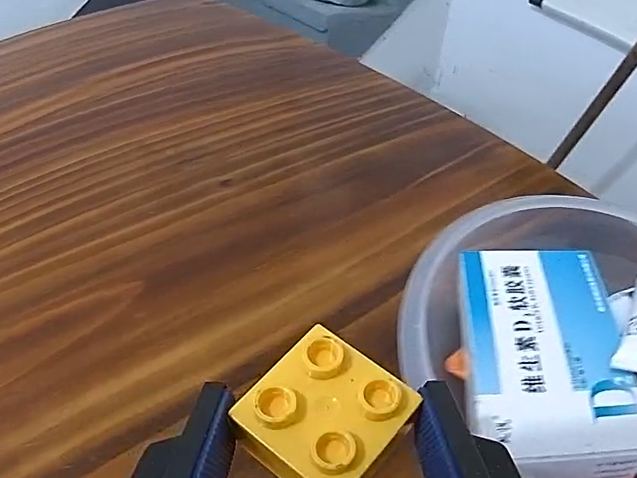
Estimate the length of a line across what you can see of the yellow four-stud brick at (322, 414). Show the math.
Physical size ~ 3.1 cm
Endpoints: (268, 371), (377, 459)
Size in the image = sqrt((377 - 268)**2 + (459 - 371)**2) = 140 px
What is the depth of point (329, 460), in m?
0.102
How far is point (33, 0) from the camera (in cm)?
144.8
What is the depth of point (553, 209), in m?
0.272
